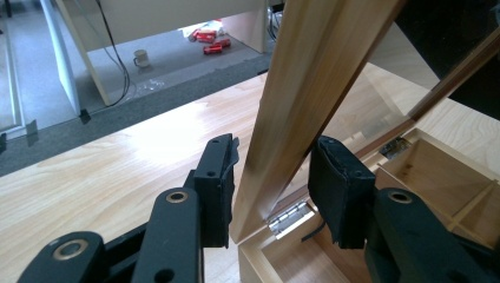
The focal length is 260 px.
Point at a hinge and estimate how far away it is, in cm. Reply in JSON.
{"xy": [296, 215], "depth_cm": 20.3}
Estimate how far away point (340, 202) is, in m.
0.076
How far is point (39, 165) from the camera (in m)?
0.335
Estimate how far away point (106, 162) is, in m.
0.340
